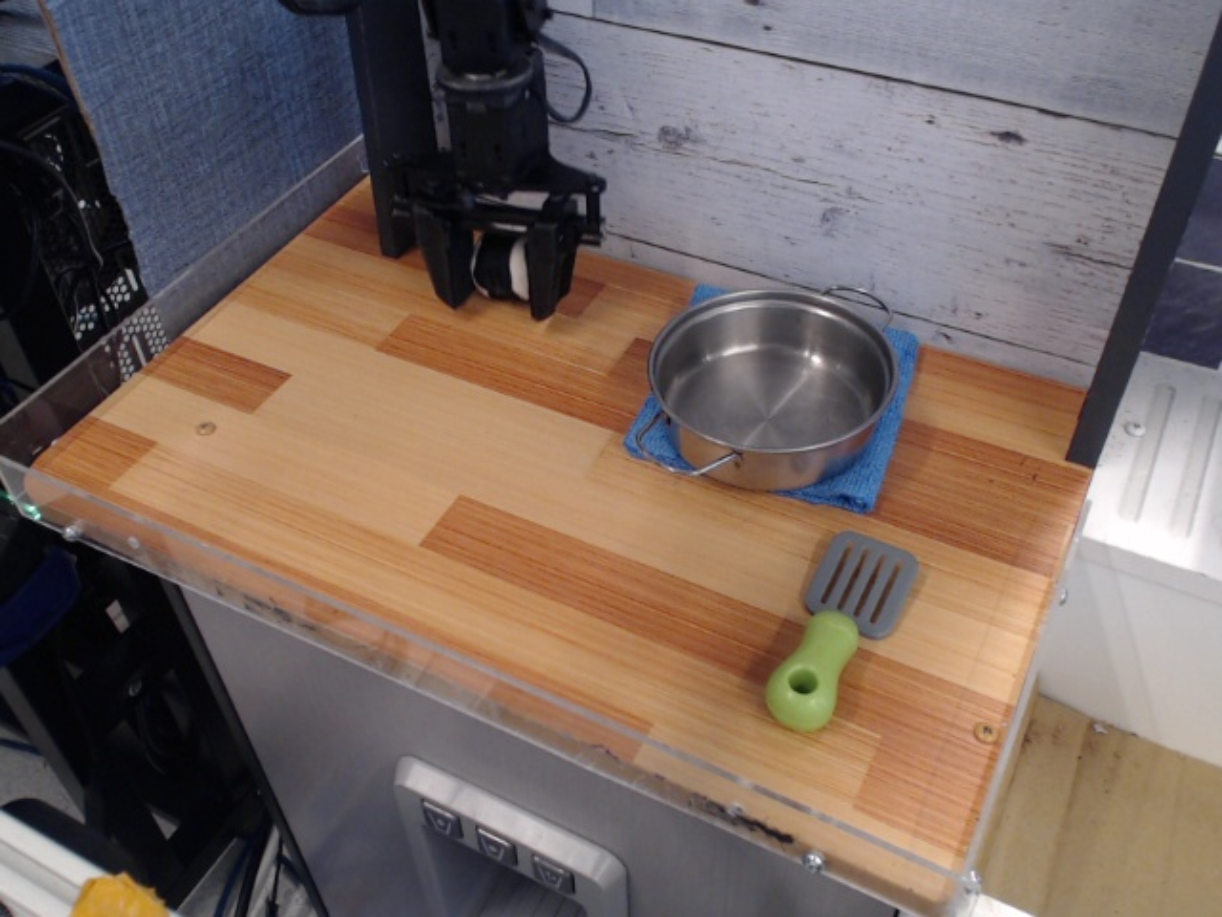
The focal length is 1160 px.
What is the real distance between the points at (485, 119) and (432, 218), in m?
0.056
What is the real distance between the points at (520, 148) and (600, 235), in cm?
5.1
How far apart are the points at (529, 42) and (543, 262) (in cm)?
9.2
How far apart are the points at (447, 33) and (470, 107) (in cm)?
3.1
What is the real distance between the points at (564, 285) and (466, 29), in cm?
12.9
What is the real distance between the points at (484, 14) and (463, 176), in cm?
7.2
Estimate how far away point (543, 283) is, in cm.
52.1
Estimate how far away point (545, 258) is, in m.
0.511
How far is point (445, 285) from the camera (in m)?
0.539
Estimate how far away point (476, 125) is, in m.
0.484
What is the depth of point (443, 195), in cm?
52.3
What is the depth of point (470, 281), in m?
0.559
